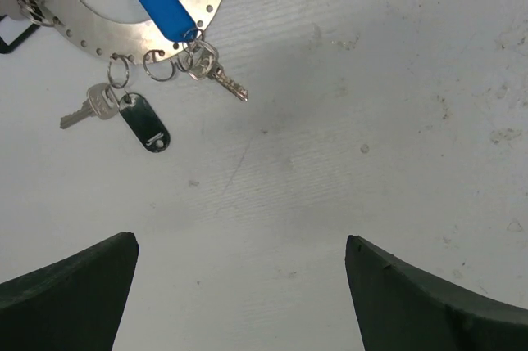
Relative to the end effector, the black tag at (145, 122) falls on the left.
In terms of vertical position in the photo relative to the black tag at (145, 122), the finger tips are further down.
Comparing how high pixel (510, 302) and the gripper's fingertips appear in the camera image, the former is lower.
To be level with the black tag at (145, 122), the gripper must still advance 14 centimetres.
